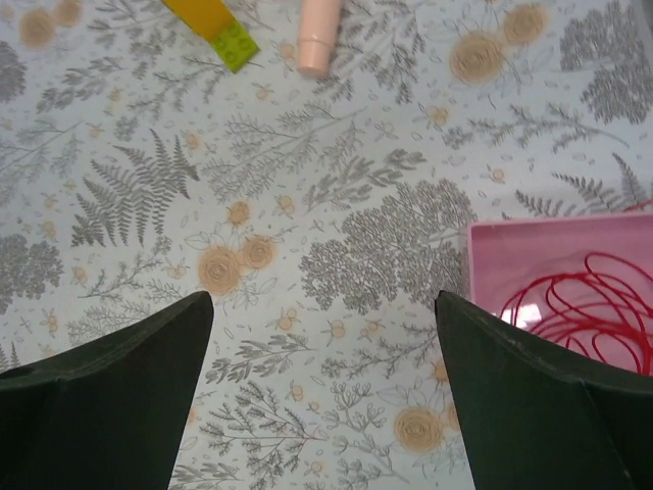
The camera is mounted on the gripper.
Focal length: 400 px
Q1. Estimate how far from the lens the tray at (556, 281) is.
A1. 29.8 centimetres

Q2. How far does the camera sit from pixel (466, 268)?
A2. 29.5 centimetres

Q3. At what distance from the camera does pixel (134, 402) appear?
A3. 9.0 centimetres

Q4. How far from the camera would you say pixel (95, 430) is?
A4. 7.5 centimetres

Q5. What is the depth value of pixel (379, 380)?
A5. 33.7 centimetres

Q6. How far apart, point to point, are pixel (134, 402) and the tray at (556, 281)?
A6. 30.0 centimetres

Q7. Guess how far pixel (36, 360) is from the lens.
A7. 41.5 centimetres

